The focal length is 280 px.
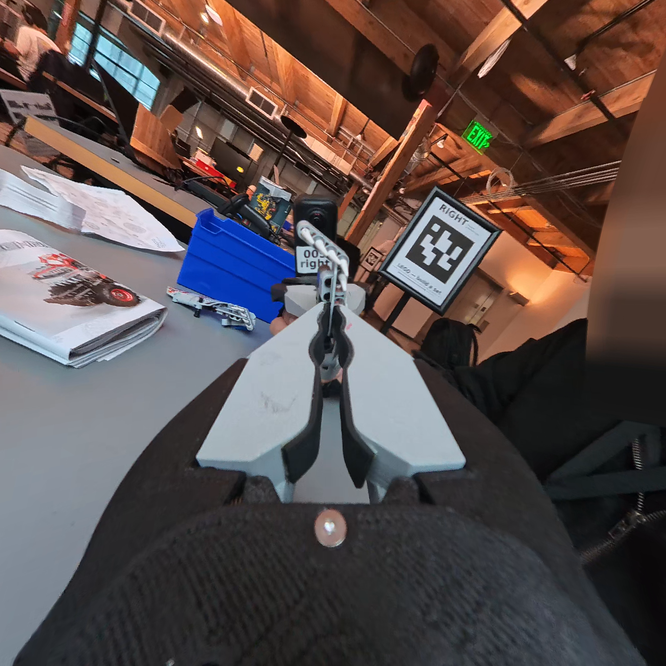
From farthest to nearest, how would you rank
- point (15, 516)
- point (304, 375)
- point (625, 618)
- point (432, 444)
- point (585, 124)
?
1. point (585, 124)
2. point (625, 618)
3. point (15, 516)
4. point (304, 375)
5. point (432, 444)

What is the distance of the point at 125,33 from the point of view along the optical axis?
4.827 metres

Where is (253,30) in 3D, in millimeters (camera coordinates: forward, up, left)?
(4778, 5170, 1355)

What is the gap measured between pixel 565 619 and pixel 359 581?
0.098ft

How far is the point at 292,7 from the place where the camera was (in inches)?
122.73

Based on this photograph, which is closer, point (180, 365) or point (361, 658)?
point (361, 658)

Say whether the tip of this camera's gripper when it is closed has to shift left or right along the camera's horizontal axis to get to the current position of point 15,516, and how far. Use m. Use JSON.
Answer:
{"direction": "left", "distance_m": 0.131}

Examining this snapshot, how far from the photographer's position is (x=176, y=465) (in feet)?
0.208

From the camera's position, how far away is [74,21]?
4.590 metres

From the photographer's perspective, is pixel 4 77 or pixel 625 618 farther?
pixel 4 77

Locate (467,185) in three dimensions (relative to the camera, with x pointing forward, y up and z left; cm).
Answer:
(480.7, 253.9, -231.2)

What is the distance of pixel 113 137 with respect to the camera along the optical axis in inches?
94.78

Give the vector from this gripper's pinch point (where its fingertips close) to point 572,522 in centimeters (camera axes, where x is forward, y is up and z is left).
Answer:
(9.0, -18.0, -20.8)

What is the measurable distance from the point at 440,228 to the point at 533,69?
11.939ft

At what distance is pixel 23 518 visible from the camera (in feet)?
0.383

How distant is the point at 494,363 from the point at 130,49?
304.86 inches

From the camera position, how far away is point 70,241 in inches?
13.55

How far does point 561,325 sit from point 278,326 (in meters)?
4.442

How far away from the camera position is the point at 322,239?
14.1 centimetres

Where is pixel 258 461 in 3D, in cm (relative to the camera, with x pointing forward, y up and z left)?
(6.4, -3.0, 1.7)

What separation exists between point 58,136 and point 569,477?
3.105 feet

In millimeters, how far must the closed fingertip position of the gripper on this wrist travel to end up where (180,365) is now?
179

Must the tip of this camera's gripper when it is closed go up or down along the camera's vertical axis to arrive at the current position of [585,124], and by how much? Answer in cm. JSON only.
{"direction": "up", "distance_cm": 206.8}

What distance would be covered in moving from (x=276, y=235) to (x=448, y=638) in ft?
3.199

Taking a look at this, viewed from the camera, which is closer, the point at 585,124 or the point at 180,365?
the point at 180,365

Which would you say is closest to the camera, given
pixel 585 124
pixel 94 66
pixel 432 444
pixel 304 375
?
pixel 432 444

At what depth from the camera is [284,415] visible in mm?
75
